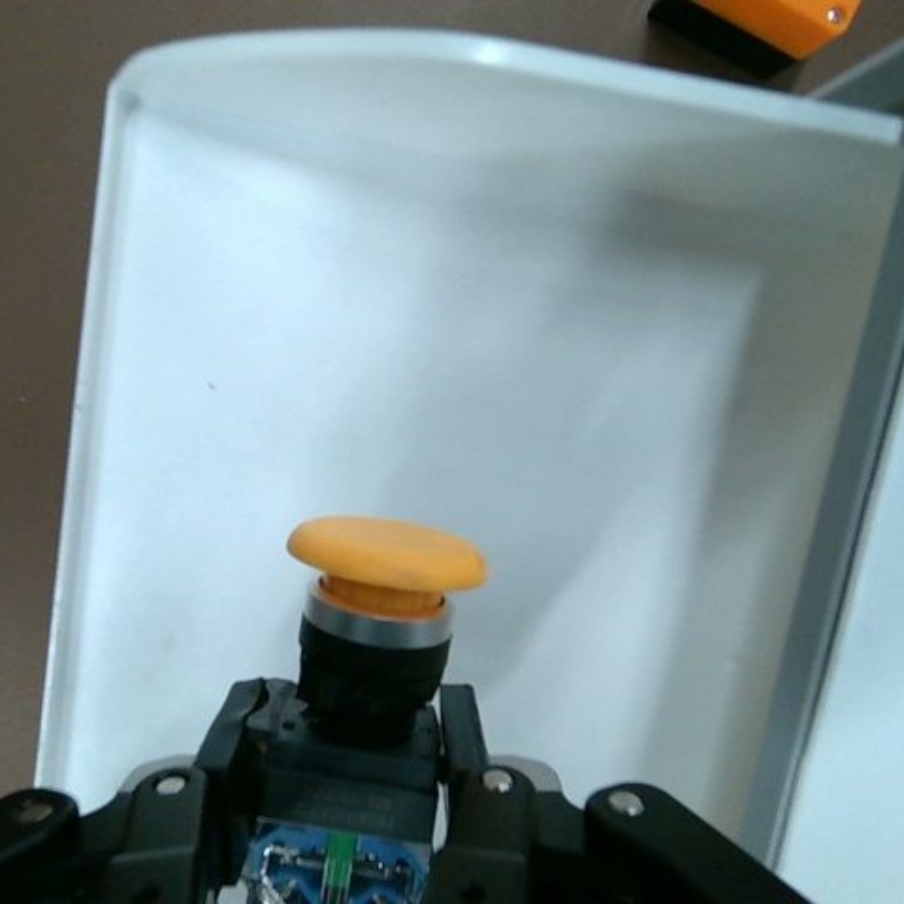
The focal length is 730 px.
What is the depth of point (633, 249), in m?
0.20
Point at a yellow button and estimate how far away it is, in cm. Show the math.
Location: (385, 565)
Edges: (294, 556), (485, 577)
Size in pixels = √((485 − 294)² + (577 − 556)²) = 192 px
Real size ≈ 3.8 cm
Distance = focal length × real size / size in pixels = 730 × 3.8 / 192 = 14.4 cm
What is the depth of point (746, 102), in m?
0.13
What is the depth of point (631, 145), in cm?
15.9
